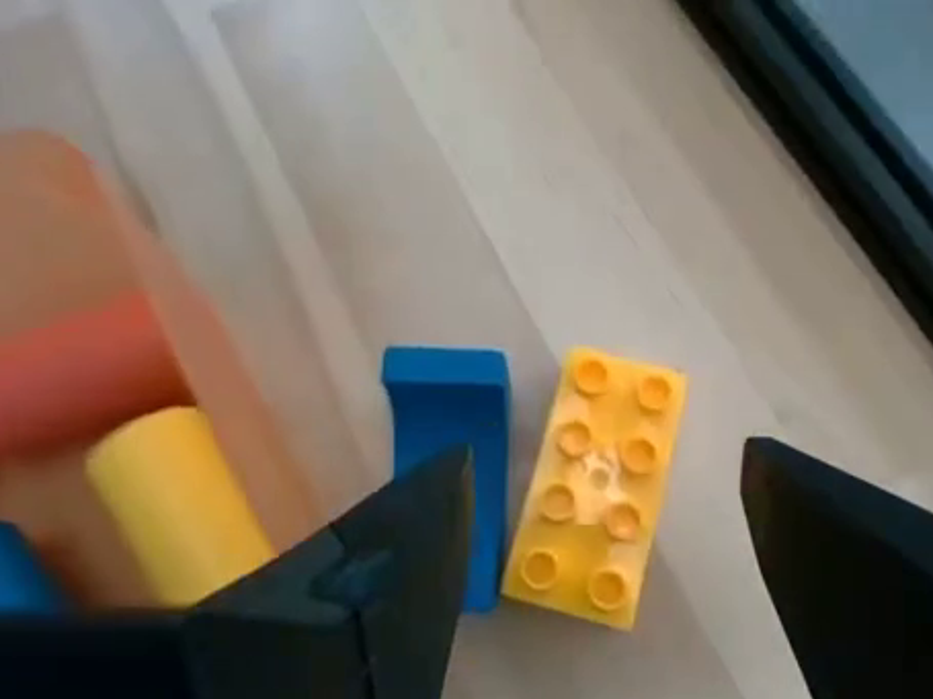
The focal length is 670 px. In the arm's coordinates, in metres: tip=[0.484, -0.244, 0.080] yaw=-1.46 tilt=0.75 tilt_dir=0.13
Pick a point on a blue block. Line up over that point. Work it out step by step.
Blue block: at (448, 408)
Spot straight below the gripper: (592, 538)
Error right in the picture ≈ -0.035 m
Error up in the picture ≈ 0.029 m
Picture right, in the arm's axes = (cos(yaw), sin(yaw)) = (cos(-1.46), sin(-1.46)) = (0.111, -0.994)
Picture up, in the arm's axes = (-sin(yaw), cos(yaw)) = (0.994, 0.111)
Move = error right × picture right + error up × picture up = -0.035 × (0.111, -0.994) + 0.029 × (0.994, 0.111) = (0.025, 0.038) m
Goal = tip + move = (0.484, -0.244) + (0.025, 0.038) = (0.509, -0.206) m
Length of the move = √(0.025² + 0.038²) = 0.045 m
Already lined up (within 0.02 m)? 0.045 ≥ 0.02, so no
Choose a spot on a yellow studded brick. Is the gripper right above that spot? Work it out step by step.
Yellow studded brick: at (599, 482)
Spot straight below the gripper: (592, 538)
Error right in the picture ≈ 0.001 m
Error up in the picture ≈ 0.013 m
Picture right, in the arm's axes = (cos(yaw), sin(yaw)) = (cos(-1.46), sin(-1.46)) = (0.111, -0.994)
Picture up, in the arm's axes = (-sin(yaw), cos(yaw)) = (0.994, 0.111)
Move = error right × picture right + error up × picture up = 0.001 × (0.111, -0.994) + 0.013 × (0.994, 0.111) = (0.013, 0.000) m
Goal = tip + move = (0.484, -0.244) + (0.013, 0.000) = (0.497, -0.244) m
Length of the move = √(0.013² + 0.000²) = 0.013 m
Lined up (within 0.02 m)? 0.013 < 0.02, so yes
